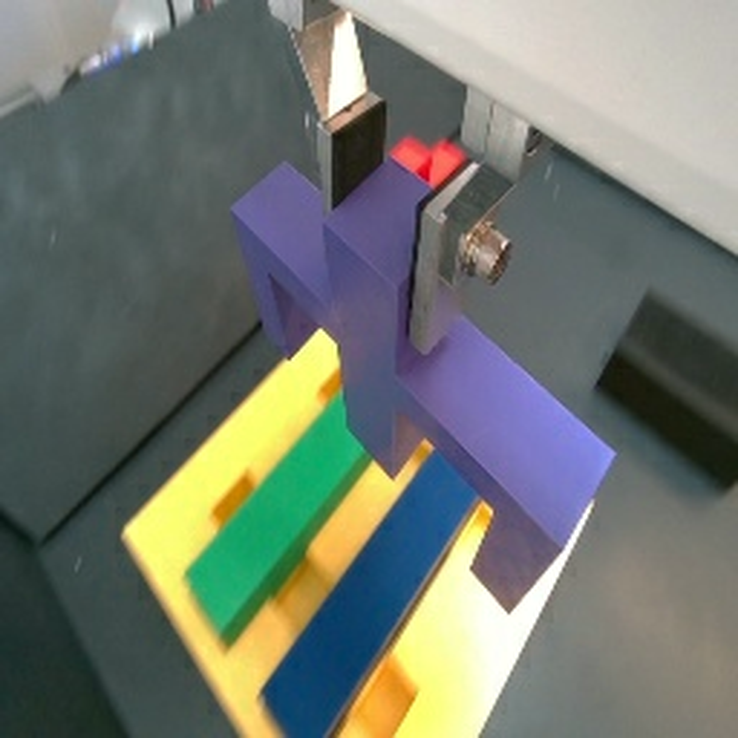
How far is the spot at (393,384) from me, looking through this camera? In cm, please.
15.9 cm.
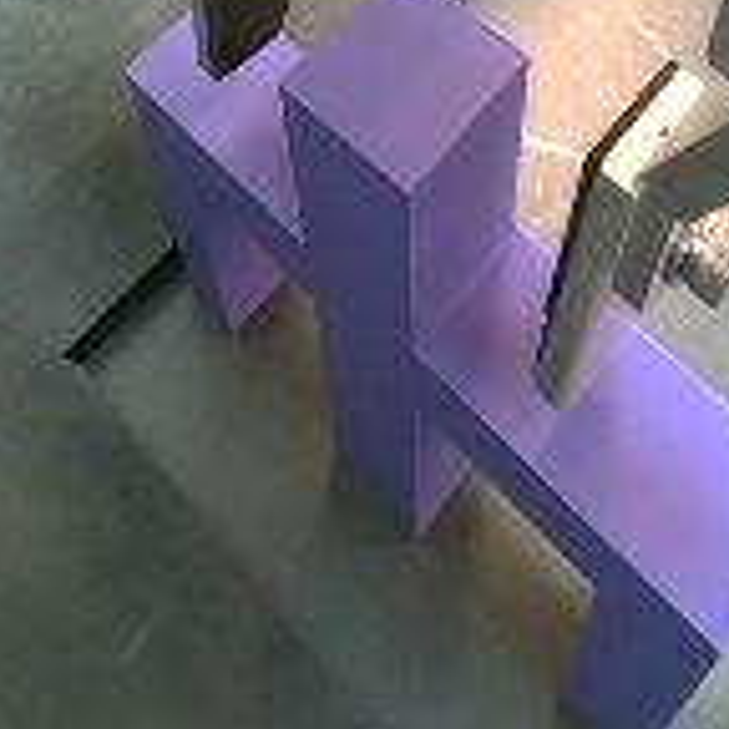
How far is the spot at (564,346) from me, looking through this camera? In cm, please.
13.2 cm.
